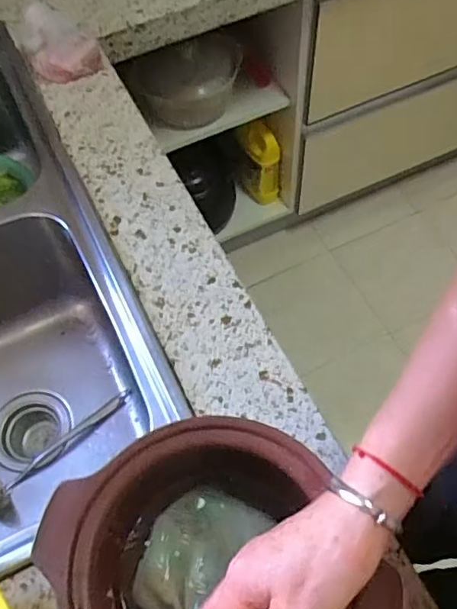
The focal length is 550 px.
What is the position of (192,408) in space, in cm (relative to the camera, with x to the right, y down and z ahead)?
(-3.5, 10.2, 53.4)

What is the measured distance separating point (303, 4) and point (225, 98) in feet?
0.74

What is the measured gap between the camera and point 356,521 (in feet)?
0.91

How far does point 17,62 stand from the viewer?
32.45 inches

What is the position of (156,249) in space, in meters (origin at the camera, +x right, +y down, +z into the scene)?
(-0.081, -0.061, 0.624)

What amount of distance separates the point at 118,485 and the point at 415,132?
1.33 meters

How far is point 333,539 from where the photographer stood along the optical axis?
0.905ft

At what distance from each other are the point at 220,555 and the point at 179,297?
10.63 inches

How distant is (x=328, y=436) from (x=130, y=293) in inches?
10.06

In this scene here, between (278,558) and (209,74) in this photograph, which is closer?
(278,558)

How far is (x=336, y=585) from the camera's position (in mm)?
270

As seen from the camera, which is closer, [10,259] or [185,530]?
[185,530]

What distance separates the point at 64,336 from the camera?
0.81 m

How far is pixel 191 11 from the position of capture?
84.3 centimetres

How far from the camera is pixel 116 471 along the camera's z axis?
379mm

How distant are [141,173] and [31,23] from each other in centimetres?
25.5

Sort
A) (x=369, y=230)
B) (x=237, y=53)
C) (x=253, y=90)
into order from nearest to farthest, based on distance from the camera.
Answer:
(x=237, y=53) < (x=253, y=90) < (x=369, y=230)

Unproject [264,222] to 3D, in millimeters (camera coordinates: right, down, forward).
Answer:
(99, -226, 1523)

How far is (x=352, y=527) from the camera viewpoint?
0.907 feet

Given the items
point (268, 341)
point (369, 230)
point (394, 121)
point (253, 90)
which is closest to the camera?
point (268, 341)

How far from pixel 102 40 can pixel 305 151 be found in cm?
65.4

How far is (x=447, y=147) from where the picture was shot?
1539mm

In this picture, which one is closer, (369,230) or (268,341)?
(268,341)
